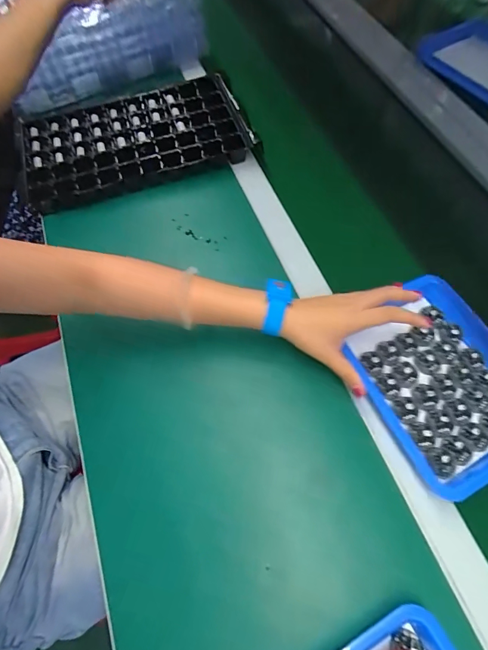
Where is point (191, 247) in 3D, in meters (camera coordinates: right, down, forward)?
(-0.074, -0.110, 0.535)

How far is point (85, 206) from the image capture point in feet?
1.837

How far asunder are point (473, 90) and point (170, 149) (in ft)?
1.744

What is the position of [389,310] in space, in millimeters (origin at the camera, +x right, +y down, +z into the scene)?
(148, -15, 385)

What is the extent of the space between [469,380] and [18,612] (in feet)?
1.842

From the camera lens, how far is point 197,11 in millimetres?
649

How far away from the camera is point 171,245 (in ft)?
1.791

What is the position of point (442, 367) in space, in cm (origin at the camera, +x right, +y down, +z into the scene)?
(22.5, 4.8, 43.1)

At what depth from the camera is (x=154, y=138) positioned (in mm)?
588

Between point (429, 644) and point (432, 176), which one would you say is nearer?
point (429, 644)

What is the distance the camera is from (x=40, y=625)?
43.5 centimetres

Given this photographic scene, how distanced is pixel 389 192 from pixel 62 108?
154.1cm

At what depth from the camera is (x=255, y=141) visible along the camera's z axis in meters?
0.576

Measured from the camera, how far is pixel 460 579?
0.342 meters

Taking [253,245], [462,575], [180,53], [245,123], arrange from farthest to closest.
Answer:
[180,53]
[245,123]
[253,245]
[462,575]

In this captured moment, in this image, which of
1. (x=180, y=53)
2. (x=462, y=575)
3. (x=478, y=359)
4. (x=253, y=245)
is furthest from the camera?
(x=180, y=53)

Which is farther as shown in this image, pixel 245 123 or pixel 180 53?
pixel 180 53

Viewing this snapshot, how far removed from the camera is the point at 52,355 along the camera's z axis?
0.532m

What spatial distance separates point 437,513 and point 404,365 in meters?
0.150

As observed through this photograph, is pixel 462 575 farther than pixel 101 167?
No

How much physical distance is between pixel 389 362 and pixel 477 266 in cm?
80.2

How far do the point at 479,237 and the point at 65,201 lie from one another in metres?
1.627

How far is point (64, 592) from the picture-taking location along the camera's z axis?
429mm
